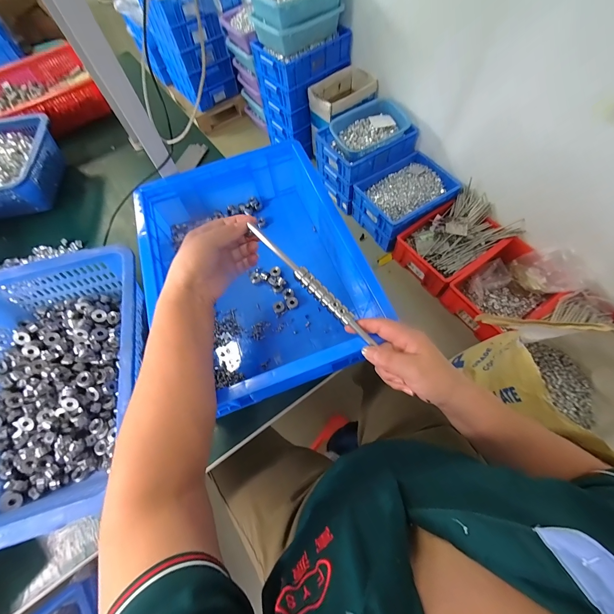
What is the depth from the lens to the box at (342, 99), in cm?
149.1
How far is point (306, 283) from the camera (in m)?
0.336
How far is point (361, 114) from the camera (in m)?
1.334
